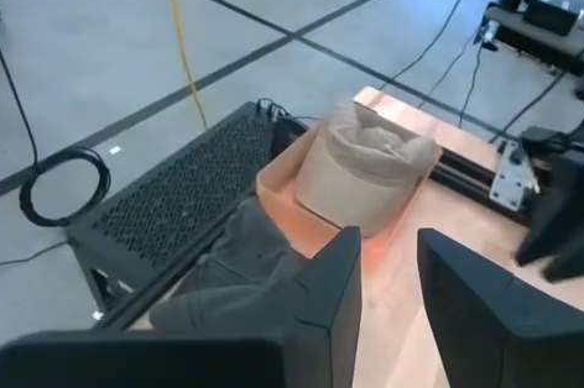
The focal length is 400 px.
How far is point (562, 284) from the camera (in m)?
0.570
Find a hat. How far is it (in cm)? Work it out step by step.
Pixel: (366, 163)
Edges: (311, 148), (411, 194)
Size in the image = √((411 − 311)² + (194 − 148)²) = 110 px
True size ≈ 15.9 cm
Distance from the camera = focal length × true size / size in the image = 400 × 15.9 / 110 = 57.8 cm
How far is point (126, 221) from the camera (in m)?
0.815
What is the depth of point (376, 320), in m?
0.471
